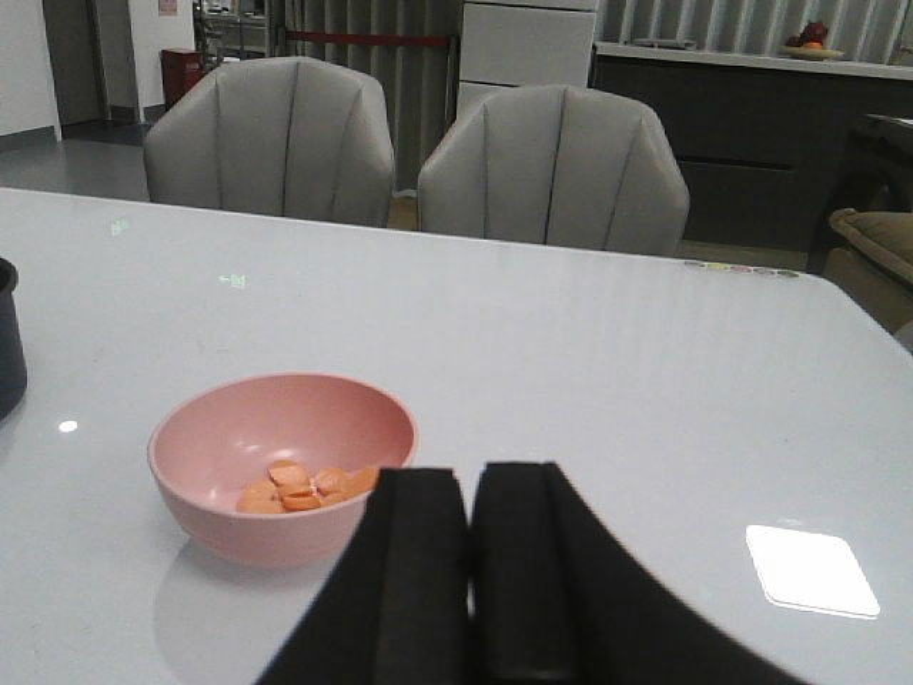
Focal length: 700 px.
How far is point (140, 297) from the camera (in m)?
0.671
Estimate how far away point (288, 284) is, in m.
0.729
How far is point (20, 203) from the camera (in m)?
0.924
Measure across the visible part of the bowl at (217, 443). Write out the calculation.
True span ≈ 13.1 cm
Edges: (169, 508), (413, 422)
Span in pixels = √((413 - 169)² + (508 - 422)²) = 259 px
